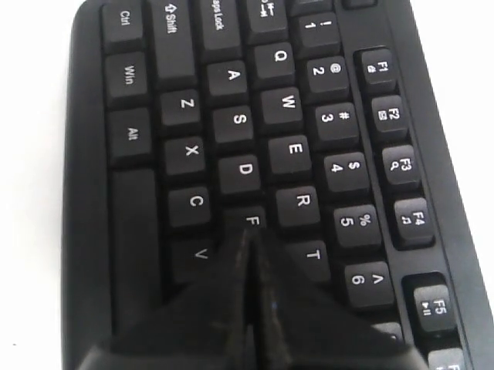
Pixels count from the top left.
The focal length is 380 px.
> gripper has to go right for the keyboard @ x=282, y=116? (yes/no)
yes
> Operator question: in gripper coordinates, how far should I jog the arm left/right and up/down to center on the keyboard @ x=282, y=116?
right: 12 mm; up: 42 mm
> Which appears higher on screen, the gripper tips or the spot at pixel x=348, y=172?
the spot at pixel x=348, y=172
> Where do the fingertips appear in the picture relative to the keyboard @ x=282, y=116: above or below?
below
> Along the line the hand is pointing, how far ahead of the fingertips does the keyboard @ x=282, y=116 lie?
~41 mm
